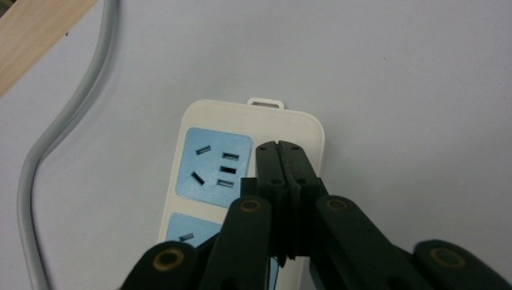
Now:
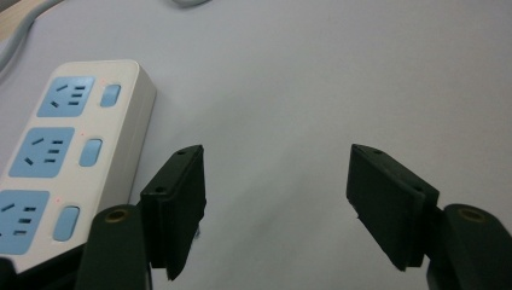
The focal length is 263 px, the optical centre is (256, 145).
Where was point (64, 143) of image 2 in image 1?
hidden
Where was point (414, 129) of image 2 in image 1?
out of view
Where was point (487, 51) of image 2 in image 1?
out of view
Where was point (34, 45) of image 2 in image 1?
[131, 24]
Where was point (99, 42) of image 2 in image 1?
[222, 30]
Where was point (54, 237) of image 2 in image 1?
out of view
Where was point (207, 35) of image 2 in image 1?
[406, 38]
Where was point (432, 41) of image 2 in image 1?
out of view
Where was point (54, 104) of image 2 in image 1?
[195, 174]
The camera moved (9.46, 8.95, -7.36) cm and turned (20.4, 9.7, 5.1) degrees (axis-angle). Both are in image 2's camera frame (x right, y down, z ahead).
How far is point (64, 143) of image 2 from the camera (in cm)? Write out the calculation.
Same point in image 1: hidden, so can't triangulate
Depth by eye ≈ 16.5 cm
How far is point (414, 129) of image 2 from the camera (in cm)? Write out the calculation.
Same point in image 1: out of view, so can't triangulate
Depth by eye ≈ 17.5 cm
